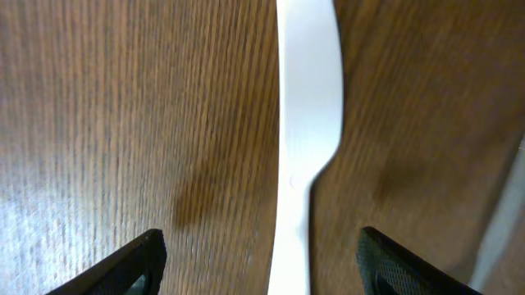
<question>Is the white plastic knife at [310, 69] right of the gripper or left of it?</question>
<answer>Right.</answer>
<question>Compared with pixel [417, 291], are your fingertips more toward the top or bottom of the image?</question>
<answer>The fingertips are closer to the top edge than pixel [417, 291].</answer>
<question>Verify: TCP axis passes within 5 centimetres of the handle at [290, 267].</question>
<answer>Yes.</answer>
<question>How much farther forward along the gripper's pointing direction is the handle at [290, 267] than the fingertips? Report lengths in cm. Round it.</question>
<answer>1 centimetre.</answer>
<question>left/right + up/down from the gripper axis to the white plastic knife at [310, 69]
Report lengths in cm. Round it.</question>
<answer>It's 2 centimetres to the right and 6 centimetres up in the gripper's frame.</answer>
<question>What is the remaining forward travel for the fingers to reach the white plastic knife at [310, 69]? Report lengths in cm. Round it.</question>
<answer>2 centimetres.</answer>
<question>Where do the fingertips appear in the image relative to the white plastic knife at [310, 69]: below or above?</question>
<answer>The fingertips appear below the white plastic knife at [310, 69] in the image.</answer>
